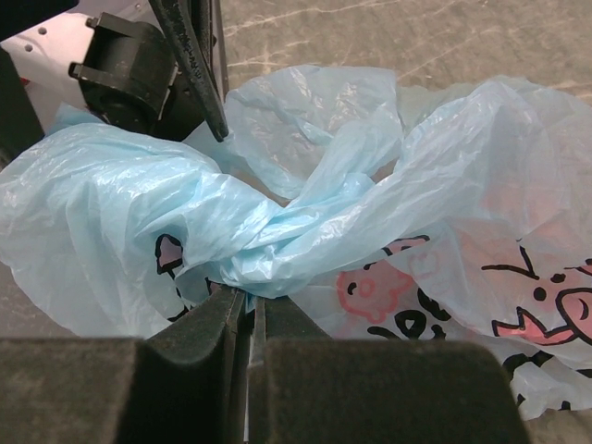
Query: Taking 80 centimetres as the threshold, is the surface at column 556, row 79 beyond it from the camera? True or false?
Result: False.
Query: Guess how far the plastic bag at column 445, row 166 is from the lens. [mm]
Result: 112 millimetres from the camera.
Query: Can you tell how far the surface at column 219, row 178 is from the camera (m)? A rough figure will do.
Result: It's roughly 0.11 metres from the lens.
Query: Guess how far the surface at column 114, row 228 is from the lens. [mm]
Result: Estimated at 113 millimetres.
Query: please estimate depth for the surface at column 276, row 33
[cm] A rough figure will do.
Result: 46 centimetres from the camera.
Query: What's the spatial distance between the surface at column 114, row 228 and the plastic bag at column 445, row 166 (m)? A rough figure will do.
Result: 0.09 metres
